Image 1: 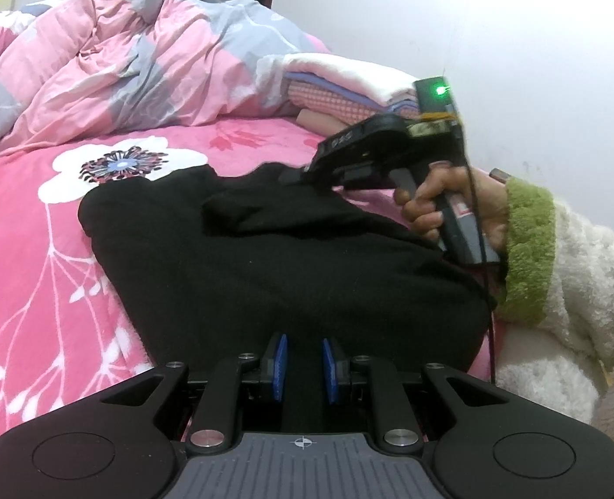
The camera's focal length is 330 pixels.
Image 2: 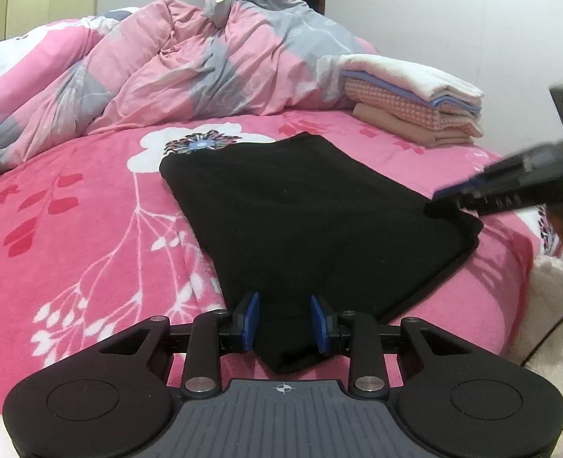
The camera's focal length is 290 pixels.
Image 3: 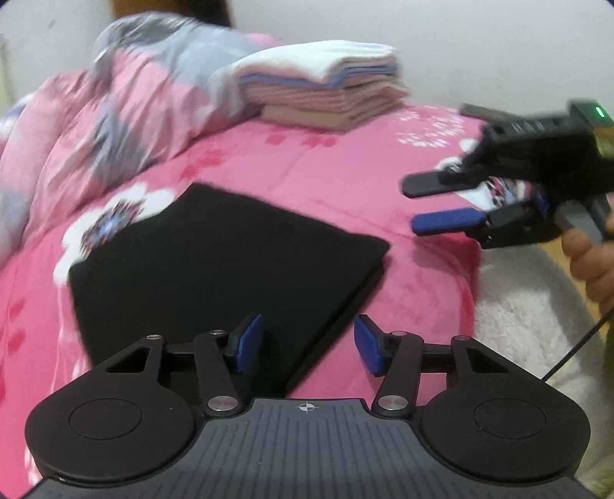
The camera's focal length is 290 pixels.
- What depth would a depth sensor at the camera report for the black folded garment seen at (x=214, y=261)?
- 9.0 in
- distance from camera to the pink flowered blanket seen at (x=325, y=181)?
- 12.6 in
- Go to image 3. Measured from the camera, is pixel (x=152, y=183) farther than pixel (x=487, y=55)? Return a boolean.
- False
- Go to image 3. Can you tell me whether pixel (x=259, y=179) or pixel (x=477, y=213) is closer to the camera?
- Pixel (x=477, y=213)
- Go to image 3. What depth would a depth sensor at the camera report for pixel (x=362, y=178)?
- 12.3 in
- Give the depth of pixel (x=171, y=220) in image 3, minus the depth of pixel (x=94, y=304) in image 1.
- 4.9 in
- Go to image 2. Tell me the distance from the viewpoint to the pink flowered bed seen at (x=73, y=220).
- 9.6 in
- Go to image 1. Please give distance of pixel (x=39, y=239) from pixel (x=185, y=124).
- 15.5 in
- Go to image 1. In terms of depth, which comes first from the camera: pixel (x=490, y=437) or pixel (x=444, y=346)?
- Pixel (x=490, y=437)
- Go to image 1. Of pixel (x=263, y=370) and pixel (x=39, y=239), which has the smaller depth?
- Pixel (x=263, y=370)
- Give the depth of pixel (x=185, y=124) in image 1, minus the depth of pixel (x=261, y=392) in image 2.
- 19.0 in
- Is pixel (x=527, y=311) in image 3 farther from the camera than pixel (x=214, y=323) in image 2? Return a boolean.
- True
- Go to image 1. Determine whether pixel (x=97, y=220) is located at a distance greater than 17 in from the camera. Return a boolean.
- False
